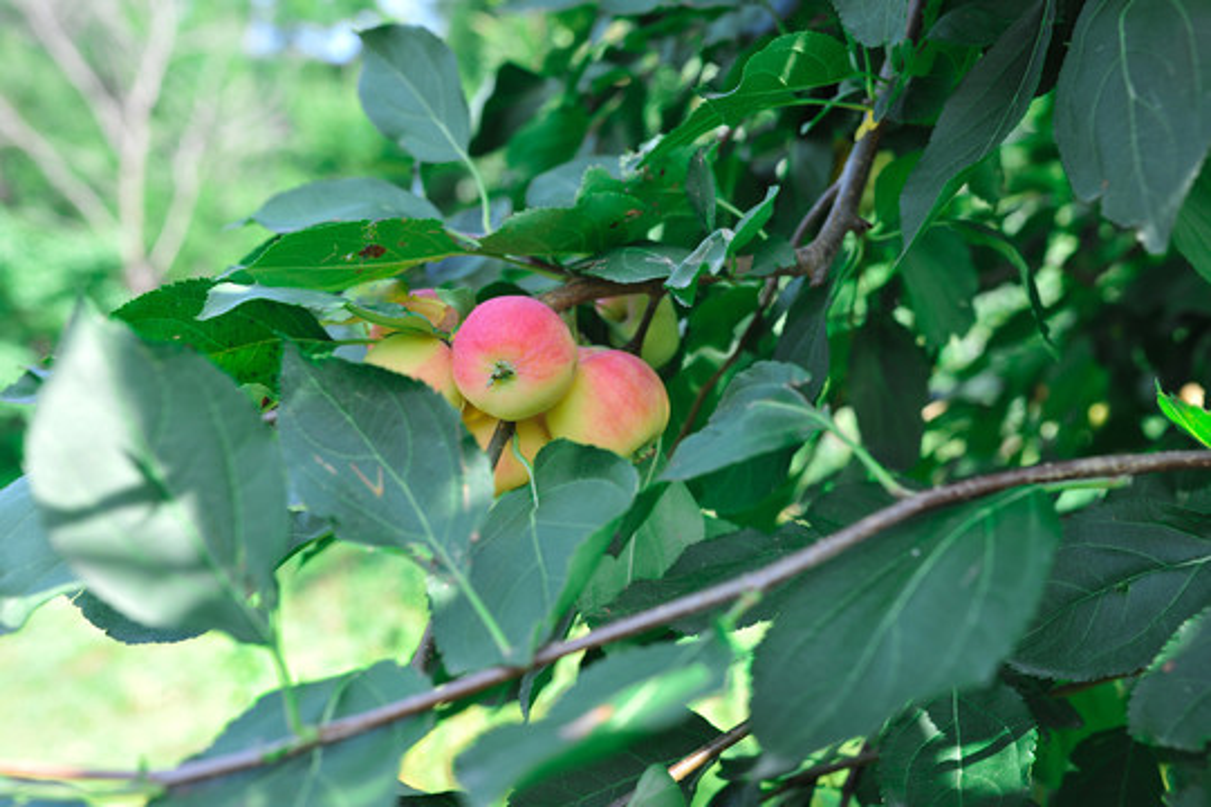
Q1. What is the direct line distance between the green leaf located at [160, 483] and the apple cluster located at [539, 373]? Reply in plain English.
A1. The direct distance between the green leaf located at [160, 483] and the apple cluster located at [539, 373] works out to 12.0 centimeters.

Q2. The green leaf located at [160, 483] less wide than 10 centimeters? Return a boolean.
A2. true

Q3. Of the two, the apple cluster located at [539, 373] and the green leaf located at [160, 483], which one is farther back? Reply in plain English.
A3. From the camera's viewpoint, the farther of the apple cluster located at [539, 373] and the green leaf located at [160, 483] is the apple cluster.

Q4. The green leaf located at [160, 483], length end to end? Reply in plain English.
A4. The estimate for the length of the green leaf located at [160, 483] is 8.1 centimeters.

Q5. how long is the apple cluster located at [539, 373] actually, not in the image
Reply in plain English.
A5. Lengthwise, the apple cluster located at [539, 373] comes in at around 8.9 centimeters.

